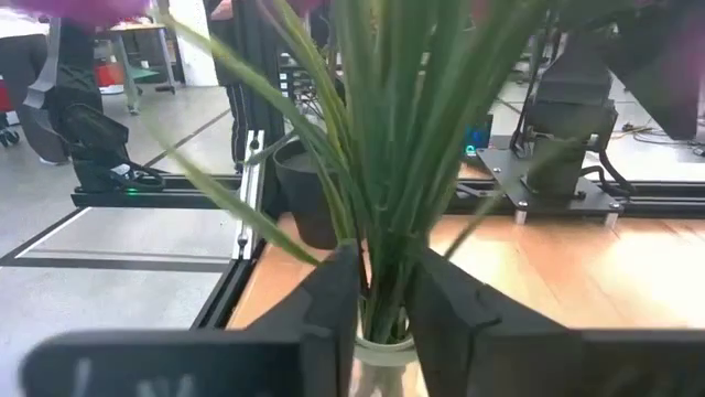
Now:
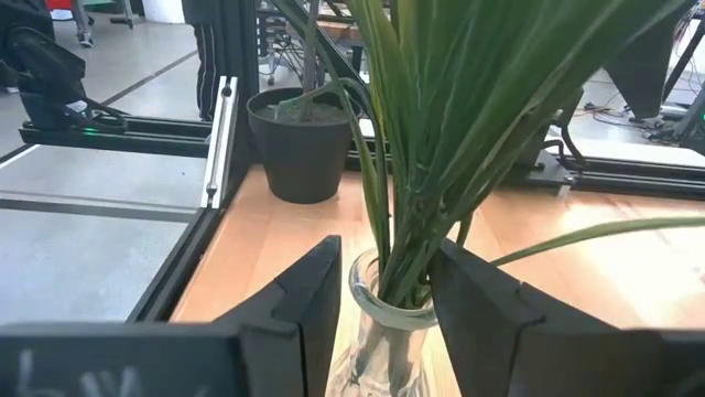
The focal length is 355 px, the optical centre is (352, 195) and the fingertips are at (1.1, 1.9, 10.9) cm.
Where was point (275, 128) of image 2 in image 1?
[301, 176]
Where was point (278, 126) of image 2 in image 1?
[303, 174]
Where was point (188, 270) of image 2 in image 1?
[223, 320]
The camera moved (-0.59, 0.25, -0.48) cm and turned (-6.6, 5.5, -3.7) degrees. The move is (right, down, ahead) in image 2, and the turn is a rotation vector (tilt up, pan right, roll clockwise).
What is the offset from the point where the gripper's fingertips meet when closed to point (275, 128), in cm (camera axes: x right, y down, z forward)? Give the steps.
Match in image 1: (301, 176)
Lens distortion: small
Without the rotation = (301, 176) rotated by (6.6, -5.5, 3.7) degrees = (267, 129)
Parallax in x = 267 - 275 = -8 px, too small to triangulate
Depth ≈ 34.7 cm
Right of the camera = (x - centre x) · depth / focal length = (275 - 352) · 34.7 / 355 = -7.5 cm
Down from the camera = (y - centre y) · depth / focal length = (128 - 195) · 34.7 / 355 = -6.5 cm
From the fingertips = (right, down, depth) - fingertips = (-7.5, -6.5, 34.7) - (1.1, 1.9, 10.9) = (-8.6, -8.4, 23.8) cm
Is that point where the fingertips would close? no
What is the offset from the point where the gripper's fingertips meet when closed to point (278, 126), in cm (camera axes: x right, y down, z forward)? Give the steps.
Match in image 1: (303, 174)
Lens distortion: small
Without the rotation = (303, 174) rotated by (6.6, -5.5, 3.7) degrees = (270, 127)
Parallax in x = 270 - 278 = -8 px, too small to triangulate
Depth ≈ 34.5 cm
Right of the camera = (x - centre x) · depth / focal length = (278 - 352) · 34.5 / 355 = -7.2 cm
Down from the camera = (y - centre y) · depth / focal length = (126 - 195) · 34.5 / 355 = -6.7 cm
From the fingertips = (right, down, depth) - fingertips = (-7.2, -6.7, 34.5) - (1.1, 1.9, 10.9) = (-8.3, -8.6, 23.6) cm
Is that point where the fingertips would close? no
